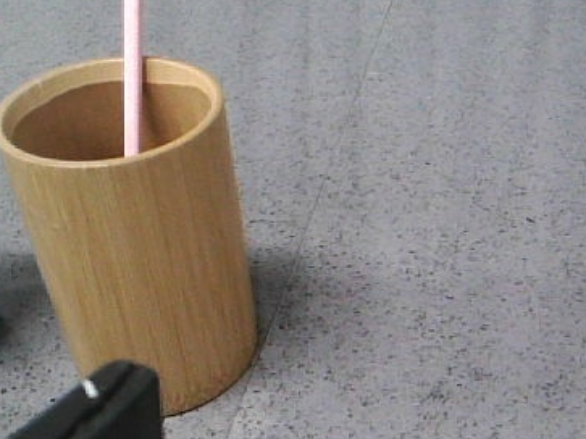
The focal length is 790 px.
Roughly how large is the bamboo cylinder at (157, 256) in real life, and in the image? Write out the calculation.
Physical size ≈ 15.0 cm
Edges: (89, 61), (208, 401)
Size in the image = √((208 - 89)² + (401 - 61)²) = 360 px
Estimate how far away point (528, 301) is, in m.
0.40
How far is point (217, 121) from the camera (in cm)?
29.3
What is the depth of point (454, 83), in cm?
57.3
